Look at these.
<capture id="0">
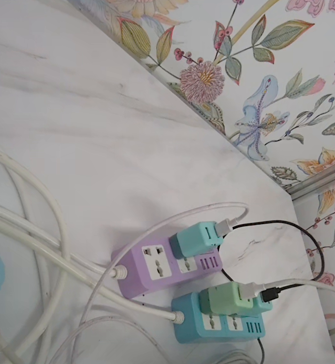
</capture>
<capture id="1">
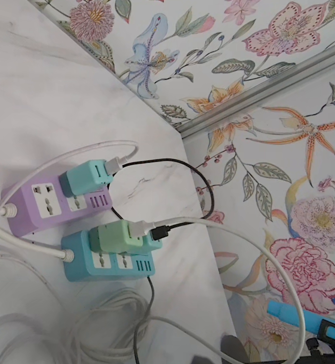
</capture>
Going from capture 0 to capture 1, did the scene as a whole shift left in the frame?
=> Yes.
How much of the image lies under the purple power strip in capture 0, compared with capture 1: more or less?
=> Less.
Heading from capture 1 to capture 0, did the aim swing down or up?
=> Up.
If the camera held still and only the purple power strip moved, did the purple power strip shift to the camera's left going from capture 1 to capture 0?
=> No.
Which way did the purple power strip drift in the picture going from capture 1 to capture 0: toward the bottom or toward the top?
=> Toward the bottom.
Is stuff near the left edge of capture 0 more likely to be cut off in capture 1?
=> Yes.
